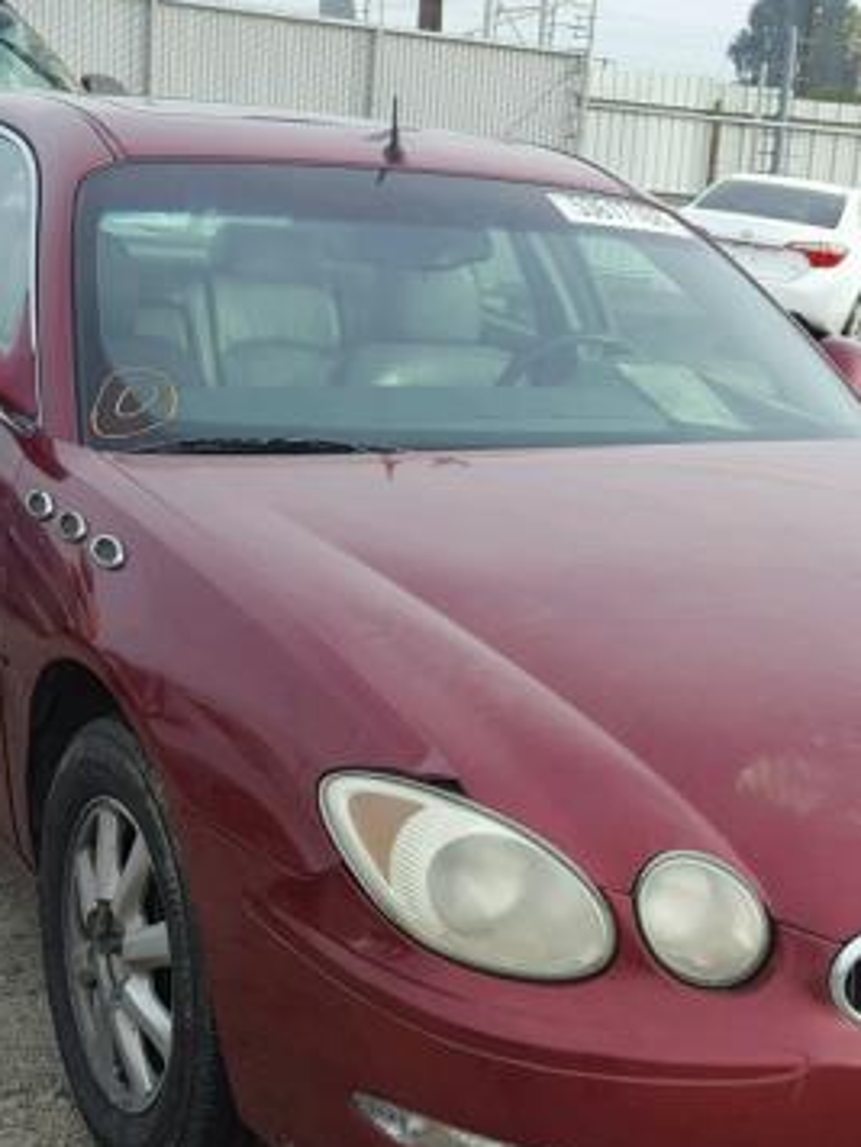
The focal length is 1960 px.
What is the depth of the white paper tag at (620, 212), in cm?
404.7
